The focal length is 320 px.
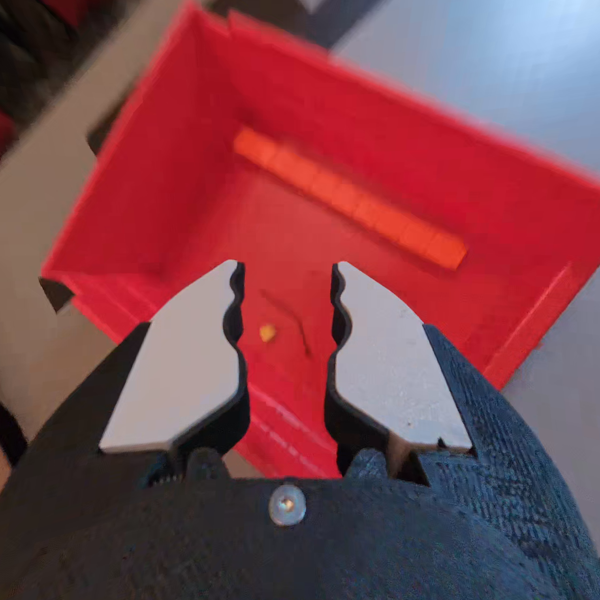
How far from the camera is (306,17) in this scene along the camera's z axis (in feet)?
0.915

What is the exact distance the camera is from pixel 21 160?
0.357 metres

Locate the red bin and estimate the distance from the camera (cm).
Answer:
(172, 162), 24.8 cm

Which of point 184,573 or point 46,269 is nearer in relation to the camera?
point 184,573

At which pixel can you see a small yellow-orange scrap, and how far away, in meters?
[267,332], 0.276 meters

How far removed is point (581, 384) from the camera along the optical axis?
9.25 inches

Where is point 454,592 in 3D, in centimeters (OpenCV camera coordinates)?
(2.0, 3.8, 4.4)

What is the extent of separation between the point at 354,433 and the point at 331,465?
16.3 centimetres

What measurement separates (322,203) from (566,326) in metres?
0.202

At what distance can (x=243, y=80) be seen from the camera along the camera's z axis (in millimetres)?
235

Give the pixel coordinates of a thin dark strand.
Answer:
(298, 321)

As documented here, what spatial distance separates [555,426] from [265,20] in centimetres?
41.7

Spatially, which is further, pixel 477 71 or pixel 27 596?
pixel 477 71

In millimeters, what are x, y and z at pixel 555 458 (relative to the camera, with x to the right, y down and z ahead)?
(181, 112, 240)

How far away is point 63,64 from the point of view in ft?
4.060

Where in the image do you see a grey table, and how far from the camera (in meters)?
(525, 11), 0.240 meters

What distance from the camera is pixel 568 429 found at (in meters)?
0.237

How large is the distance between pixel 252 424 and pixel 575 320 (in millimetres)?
237

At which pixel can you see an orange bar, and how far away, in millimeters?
(349, 197), 250 millimeters

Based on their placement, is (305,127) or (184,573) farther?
(305,127)

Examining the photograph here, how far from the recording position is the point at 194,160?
0.864 feet

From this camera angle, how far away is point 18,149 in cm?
35.9
